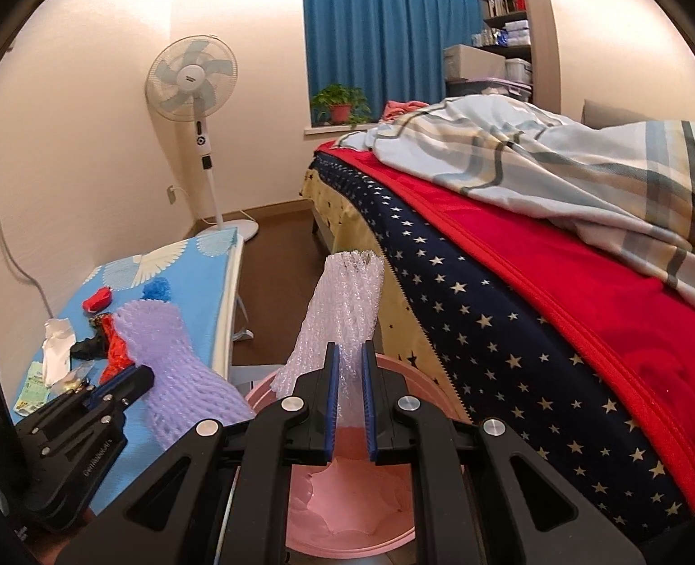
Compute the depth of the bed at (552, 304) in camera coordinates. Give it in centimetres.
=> About 15.7 cm.
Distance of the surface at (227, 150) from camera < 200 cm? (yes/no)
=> Yes.
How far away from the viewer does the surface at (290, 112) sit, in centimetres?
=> About 132.9 cm.
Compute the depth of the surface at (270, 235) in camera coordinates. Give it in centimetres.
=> About 143.3 cm.
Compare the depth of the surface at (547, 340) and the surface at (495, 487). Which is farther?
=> The surface at (547, 340).
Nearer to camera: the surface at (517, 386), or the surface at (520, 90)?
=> The surface at (517, 386).
